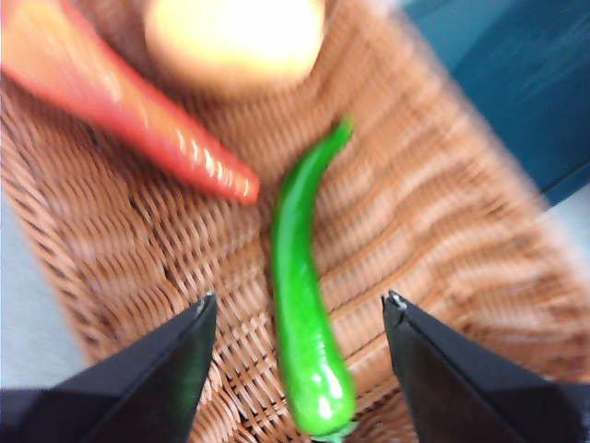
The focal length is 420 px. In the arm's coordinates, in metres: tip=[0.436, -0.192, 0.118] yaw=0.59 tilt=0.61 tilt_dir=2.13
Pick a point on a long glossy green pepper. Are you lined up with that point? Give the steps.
Long glossy green pepper: pixel (304, 305)
Spot straight below the gripper: (299, 314)
Error right in the image ≈ 0.002 m
Error up in the image ≈ 0.003 m
Image right, in the arm's axes = (cos(yaw), sin(yaw)) = (cos(0.59), sin(0.59)) = (0.831, 0.556)
Image up, in the arm's axes = (-sin(yaw), cos(yaw)) = (-0.556, 0.831)
Move = error right × image right + error up × image up = 0.002 × (0.831, 0.556) + 0.003 × (-0.556, 0.831) = (0.000, 0.004) m
New position = tip + move = (0.436, -0.192) + (0.000, 0.004) = (0.436, -0.188) m
Length of the move = √(0.000² + 0.004²) = 0.004 m
Lined up (within 0.02 m)? 0.004 < 0.02, so yes
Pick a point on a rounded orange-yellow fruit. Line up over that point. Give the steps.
Rounded orange-yellow fruit: pixel (235, 38)
Spot straight below the gripper: (299, 314)
Error right in the image ≈ -0.031 m
Error up in the image ≈ 0.130 m
Image right, in the arm's axes = (cos(yaw), sin(yaw)) = (cos(0.59), sin(0.59)) = (0.831, 0.556)
Image up, in the arm's axes = (-sin(yaw), cos(yaw)) = (-0.556, 0.831)
Move = error right × image right + error up × image up = -0.031 × (0.831, 0.556) + 0.130 × (-0.556, 0.831) = (-0.098, 0.091) m
New position = tip + move = (0.436, -0.192) + (-0.098, 0.091) = (0.338, -0.101) m
Length of the move = √((-0.098)² + 0.091²) = 0.134 m
Lined up to begin with (within 0.02 m)? 0.134 ≥ 0.02, so no
